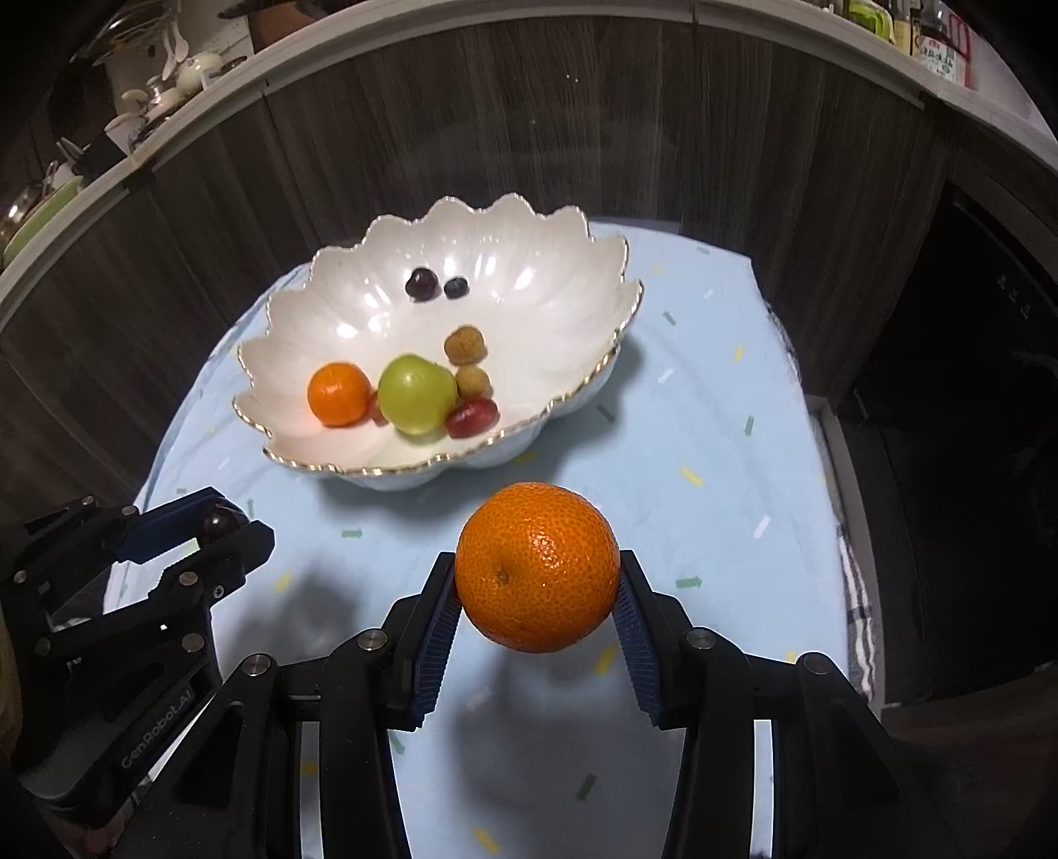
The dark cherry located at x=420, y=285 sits 322 millimeters from the camera.
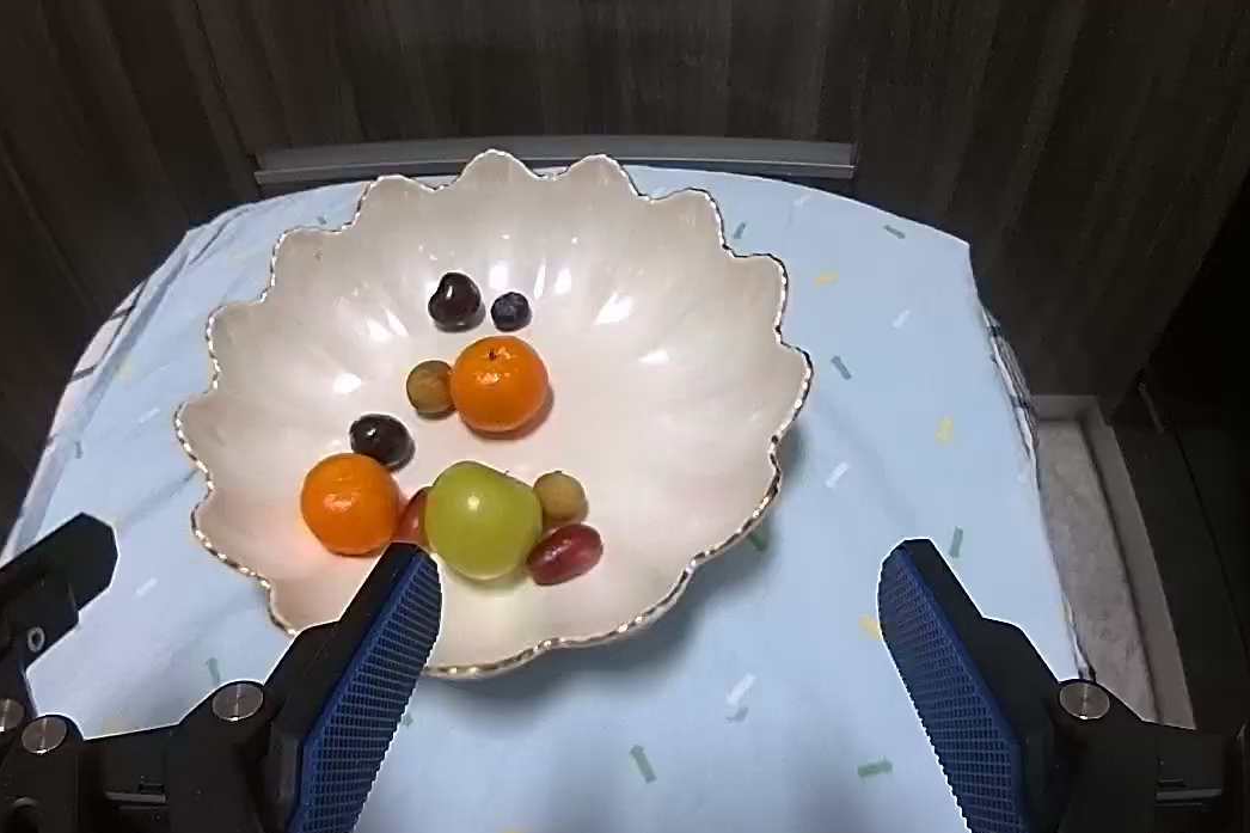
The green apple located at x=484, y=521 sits 279 millimeters from the camera.
